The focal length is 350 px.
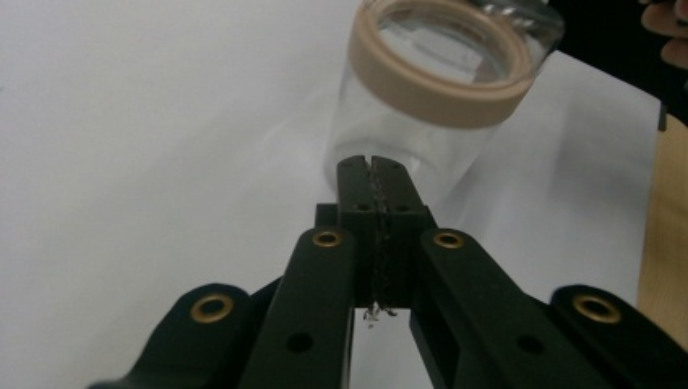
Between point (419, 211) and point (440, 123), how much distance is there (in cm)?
5.8

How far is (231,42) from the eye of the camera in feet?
0.89

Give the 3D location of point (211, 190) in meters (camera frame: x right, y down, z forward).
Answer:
(-0.073, -0.002, 0.195)

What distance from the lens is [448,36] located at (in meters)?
0.17

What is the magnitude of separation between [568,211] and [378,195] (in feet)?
0.64

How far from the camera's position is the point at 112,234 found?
172 millimetres

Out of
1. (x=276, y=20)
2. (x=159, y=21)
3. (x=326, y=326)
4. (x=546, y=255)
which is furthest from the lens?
(x=276, y=20)

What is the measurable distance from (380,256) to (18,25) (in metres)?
0.31

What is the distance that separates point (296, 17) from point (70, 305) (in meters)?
0.27

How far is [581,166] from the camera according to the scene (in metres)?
0.26

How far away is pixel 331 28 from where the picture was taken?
305mm

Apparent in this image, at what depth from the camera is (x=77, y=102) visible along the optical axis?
21.4cm

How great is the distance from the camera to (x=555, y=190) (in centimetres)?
24.1

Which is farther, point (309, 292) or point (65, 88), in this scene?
point (65, 88)

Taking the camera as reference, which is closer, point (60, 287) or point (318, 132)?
point (60, 287)

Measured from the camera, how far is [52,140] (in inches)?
7.71

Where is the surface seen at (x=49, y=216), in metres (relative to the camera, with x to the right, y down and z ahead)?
(-0.145, 0.011, 0.172)
